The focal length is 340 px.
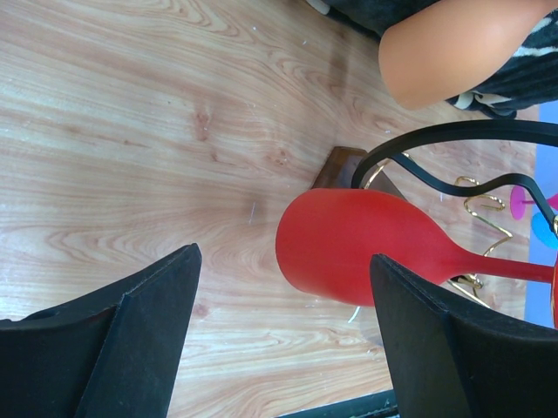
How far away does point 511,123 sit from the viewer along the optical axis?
8.27 inches

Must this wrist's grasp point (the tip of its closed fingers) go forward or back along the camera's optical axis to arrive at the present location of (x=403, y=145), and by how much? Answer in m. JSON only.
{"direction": "forward", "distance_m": 0.120}

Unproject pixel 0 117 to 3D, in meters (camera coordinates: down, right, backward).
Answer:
(-0.064, -0.191, -0.226)

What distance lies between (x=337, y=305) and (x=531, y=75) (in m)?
0.358

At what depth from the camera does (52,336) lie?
0.186 feet

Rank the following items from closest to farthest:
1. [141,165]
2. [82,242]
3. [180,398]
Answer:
[82,242]
[141,165]
[180,398]

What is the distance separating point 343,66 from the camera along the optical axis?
41.3 centimetres

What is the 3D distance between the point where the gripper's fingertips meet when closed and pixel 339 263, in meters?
0.066

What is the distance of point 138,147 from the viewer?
0.278 m

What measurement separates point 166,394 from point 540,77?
1.658ft

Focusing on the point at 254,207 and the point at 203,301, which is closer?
the point at 203,301

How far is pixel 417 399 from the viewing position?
0.094 meters

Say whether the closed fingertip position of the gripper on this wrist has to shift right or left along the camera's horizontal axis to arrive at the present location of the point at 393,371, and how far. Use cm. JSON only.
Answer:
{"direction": "right", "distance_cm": 3.7}

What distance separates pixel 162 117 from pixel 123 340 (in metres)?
0.245

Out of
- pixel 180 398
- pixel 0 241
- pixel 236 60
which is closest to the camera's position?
pixel 0 241

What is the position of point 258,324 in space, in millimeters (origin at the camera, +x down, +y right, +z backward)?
(115, -26, -348)

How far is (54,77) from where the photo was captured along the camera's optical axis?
243 millimetres

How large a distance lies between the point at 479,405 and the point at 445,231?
1.755 feet

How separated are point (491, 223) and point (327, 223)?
21.48 inches

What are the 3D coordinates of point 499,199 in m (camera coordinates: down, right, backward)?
(-0.023, 0.409, -0.642)

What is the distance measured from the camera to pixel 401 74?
0.295m

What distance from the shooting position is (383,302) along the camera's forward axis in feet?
0.417

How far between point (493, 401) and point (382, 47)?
0.307 meters

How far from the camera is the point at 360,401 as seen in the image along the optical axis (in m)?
0.441

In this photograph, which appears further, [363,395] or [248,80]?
[363,395]

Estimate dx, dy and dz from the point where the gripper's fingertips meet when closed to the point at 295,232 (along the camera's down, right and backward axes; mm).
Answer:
(-5, 8, -79)

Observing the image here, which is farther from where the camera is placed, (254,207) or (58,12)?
(254,207)
